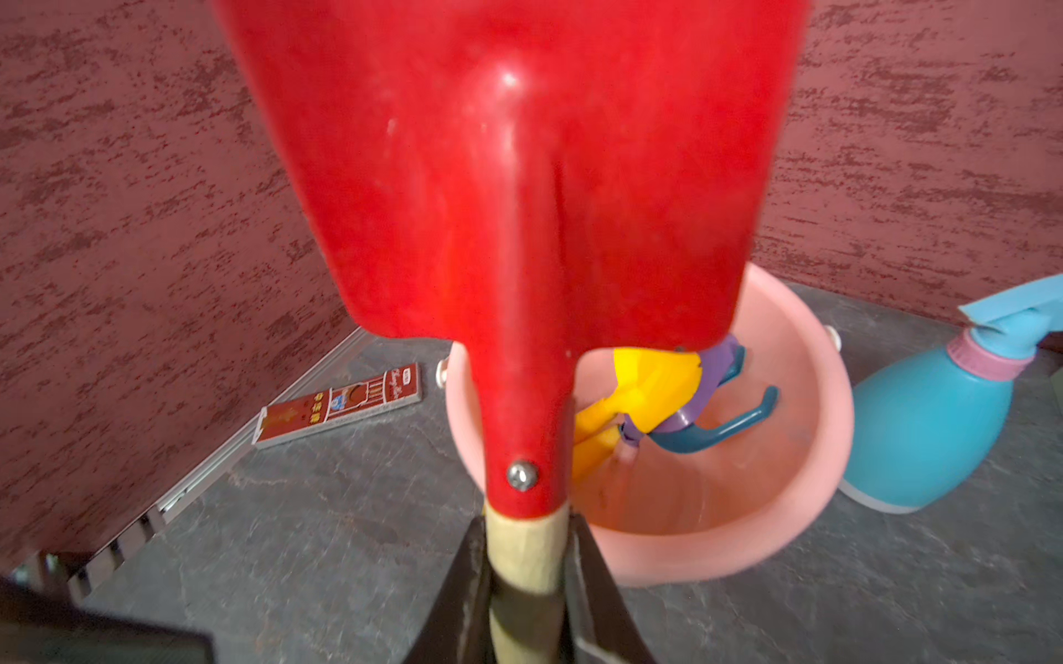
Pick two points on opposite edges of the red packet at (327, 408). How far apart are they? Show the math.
Real size ~ 19.4 cm
Opposite edges: (256, 430), (421, 381)
Size in the image = sqrt((421 - 256)**2 + (430 - 381)**2) = 172 px
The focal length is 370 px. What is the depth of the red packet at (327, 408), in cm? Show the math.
Distance = focal length * real size / size in the image = 370 * 19.4 / 172 = 41.7 cm
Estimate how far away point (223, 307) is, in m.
0.452
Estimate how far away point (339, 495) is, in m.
0.379
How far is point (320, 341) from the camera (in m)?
0.569
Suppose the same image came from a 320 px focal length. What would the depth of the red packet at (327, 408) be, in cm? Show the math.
Distance = focal length * real size / size in the image = 320 * 19.4 / 172 = 36.1 cm
